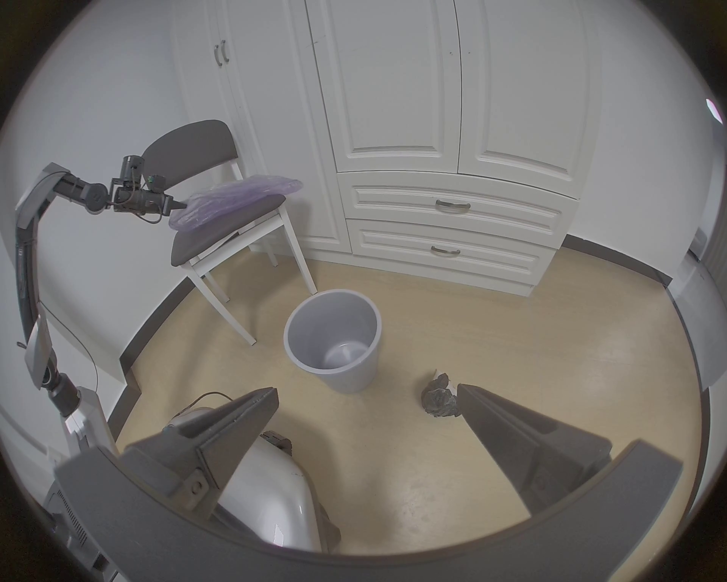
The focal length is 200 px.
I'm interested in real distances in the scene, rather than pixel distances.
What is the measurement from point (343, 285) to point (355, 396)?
1.566ft

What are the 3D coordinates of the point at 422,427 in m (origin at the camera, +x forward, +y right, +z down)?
(0.452, 0.158, 0.365)

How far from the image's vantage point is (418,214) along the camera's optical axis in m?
0.627

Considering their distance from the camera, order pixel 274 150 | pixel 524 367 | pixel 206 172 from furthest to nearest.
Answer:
pixel 206 172
pixel 274 150
pixel 524 367

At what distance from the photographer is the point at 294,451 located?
434mm

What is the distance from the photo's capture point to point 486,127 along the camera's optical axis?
364 millimetres

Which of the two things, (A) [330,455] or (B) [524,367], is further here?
(B) [524,367]

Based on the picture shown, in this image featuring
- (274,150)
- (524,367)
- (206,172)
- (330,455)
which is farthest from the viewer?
(206,172)

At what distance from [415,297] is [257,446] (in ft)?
2.263

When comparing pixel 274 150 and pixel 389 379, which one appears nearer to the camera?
pixel 389 379

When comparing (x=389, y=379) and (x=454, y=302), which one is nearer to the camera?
(x=389, y=379)

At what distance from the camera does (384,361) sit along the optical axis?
0.605 m

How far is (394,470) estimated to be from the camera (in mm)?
384

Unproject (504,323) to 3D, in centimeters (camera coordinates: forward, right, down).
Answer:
(62.8, 52.2, 11.8)

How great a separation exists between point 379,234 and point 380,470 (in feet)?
2.528

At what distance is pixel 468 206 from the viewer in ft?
1.740

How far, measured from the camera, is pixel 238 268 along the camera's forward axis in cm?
109.7

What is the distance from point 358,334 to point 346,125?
2.148 ft

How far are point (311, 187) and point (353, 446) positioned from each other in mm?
877

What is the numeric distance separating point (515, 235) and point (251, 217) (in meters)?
0.820

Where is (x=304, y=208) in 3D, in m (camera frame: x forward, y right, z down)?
(0.792, -0.257, -0.359)

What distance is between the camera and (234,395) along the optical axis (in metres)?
0.563

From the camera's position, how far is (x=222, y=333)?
757mm
